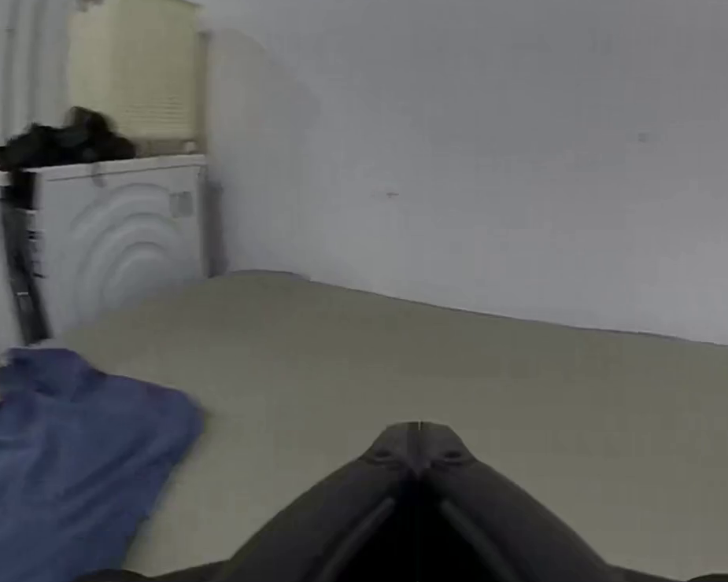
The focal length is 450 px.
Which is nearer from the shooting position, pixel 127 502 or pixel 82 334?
pixel 127 502

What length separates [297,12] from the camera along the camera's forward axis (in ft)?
3.786

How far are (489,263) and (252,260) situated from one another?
783 mm

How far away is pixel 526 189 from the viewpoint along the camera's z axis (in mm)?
1012

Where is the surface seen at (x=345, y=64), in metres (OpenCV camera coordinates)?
(-0.066, -0.623, 1.135)

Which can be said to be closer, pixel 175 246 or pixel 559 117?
pixel 559 117

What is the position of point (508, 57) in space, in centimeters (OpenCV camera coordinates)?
(34.3, -56.3, 94.0)

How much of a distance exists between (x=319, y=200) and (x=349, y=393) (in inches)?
28.53

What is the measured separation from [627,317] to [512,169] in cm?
47.2

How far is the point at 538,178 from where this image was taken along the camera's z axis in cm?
99.1

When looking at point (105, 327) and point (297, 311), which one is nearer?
point (105, 327)

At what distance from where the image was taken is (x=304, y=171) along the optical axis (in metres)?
1.285

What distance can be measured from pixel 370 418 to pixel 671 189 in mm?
840

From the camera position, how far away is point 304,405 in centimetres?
67.1

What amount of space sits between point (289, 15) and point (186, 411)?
3.759ft

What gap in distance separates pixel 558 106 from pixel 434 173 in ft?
1.170

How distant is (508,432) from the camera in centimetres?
59.9

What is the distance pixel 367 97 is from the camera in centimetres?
113.1

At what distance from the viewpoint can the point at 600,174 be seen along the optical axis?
92.1 cm

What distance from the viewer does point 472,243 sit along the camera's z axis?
111.1 centimetres

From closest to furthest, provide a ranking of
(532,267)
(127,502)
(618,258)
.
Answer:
(127,502), (618,258), (532,267)

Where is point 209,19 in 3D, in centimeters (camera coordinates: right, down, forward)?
(-56.6, -90.9, 130.2)

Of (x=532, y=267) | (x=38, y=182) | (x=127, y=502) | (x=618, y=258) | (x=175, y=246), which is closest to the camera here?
(x=127, y=502)
